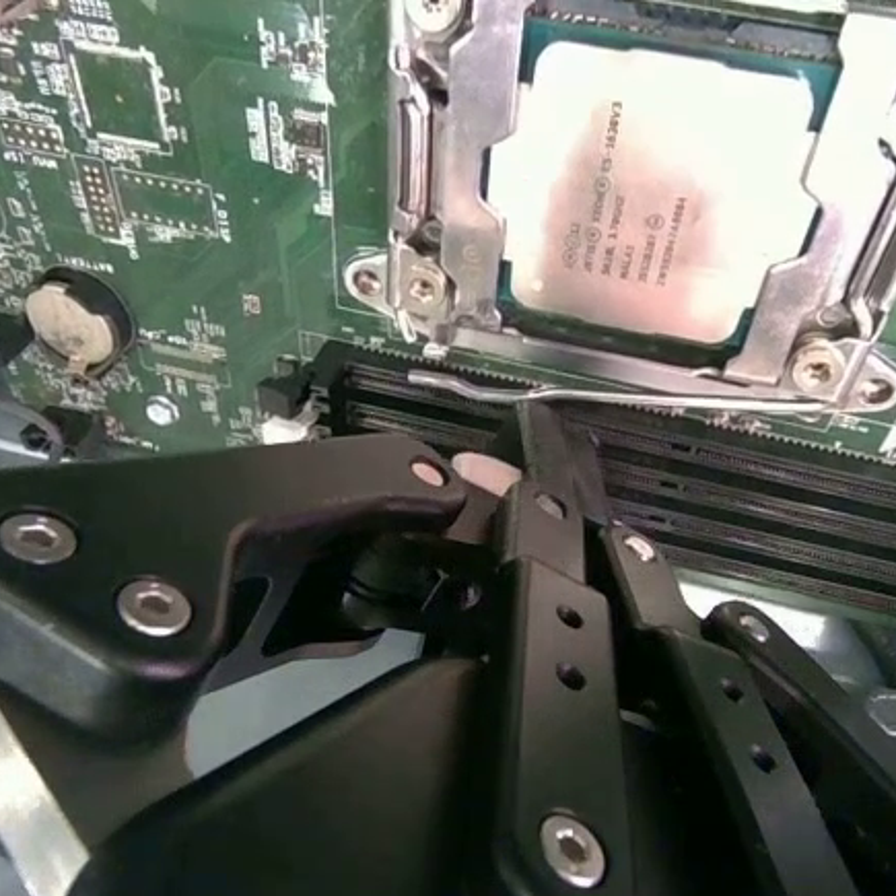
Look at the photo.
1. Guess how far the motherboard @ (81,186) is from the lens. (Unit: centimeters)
15.8
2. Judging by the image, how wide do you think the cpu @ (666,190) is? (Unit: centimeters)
4.9
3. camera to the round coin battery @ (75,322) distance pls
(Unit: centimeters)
17.5
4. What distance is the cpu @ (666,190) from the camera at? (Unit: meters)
0.123
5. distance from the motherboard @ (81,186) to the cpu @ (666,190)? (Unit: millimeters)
113
